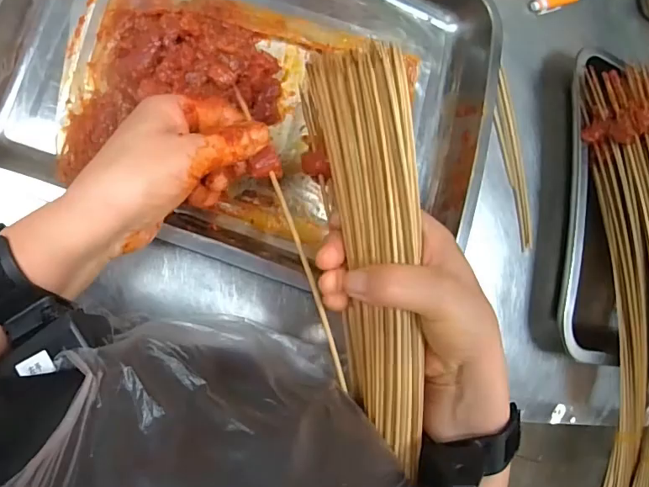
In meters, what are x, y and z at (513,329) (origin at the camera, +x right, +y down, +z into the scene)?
(0.181, 0.075, 0.456)

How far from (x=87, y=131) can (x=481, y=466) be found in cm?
33.4

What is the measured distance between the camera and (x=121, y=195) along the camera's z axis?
236 mm

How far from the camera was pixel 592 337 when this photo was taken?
43.5 centimetres

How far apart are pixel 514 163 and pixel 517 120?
0.131 feet

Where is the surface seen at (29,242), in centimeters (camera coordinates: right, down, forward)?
(-14.4, -0.1, 22.5)

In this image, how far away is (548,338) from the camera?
1.572 ft

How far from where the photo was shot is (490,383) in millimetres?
291

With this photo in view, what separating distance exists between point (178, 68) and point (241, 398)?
8.98 inches

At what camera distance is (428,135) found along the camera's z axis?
1.411 ft

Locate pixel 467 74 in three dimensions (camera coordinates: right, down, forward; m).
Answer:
(0.131, -0.138, 0.420)

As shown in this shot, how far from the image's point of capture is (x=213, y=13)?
357mm

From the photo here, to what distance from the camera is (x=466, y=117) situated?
414 millimetres

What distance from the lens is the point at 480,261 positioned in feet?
1.534

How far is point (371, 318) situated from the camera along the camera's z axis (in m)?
0.290
